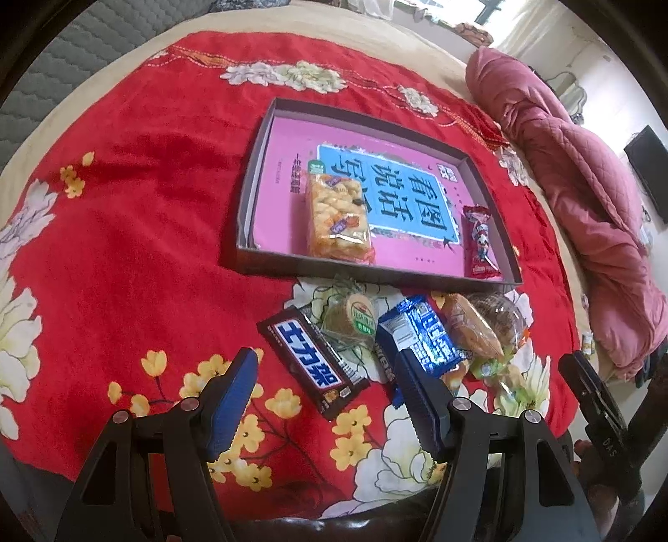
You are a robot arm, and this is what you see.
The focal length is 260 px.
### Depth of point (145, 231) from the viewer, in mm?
around 163 mm

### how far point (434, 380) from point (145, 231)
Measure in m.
around 0.215 m

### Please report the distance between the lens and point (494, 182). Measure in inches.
around 14.3 in

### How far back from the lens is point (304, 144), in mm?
around 263 mm

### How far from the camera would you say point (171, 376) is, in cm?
around 13.7 cm

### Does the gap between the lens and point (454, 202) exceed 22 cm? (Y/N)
Y

